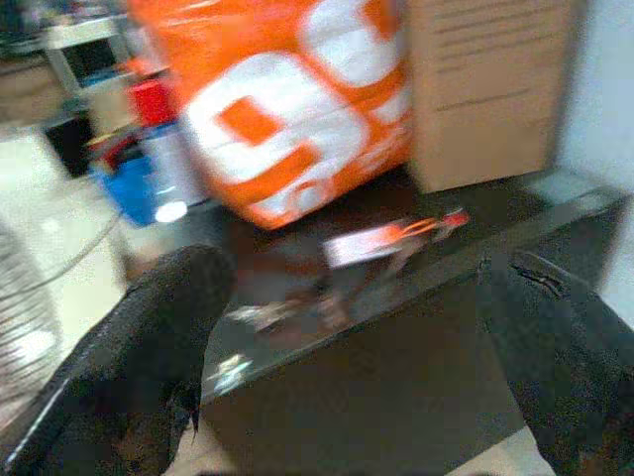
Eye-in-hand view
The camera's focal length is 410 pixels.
Can you see the orange bag? (Y/N)
Y
Where in the image do you see the white tag, and how far from the camera (in centimeters)?
x=353, y=245, 47.2 centimetres
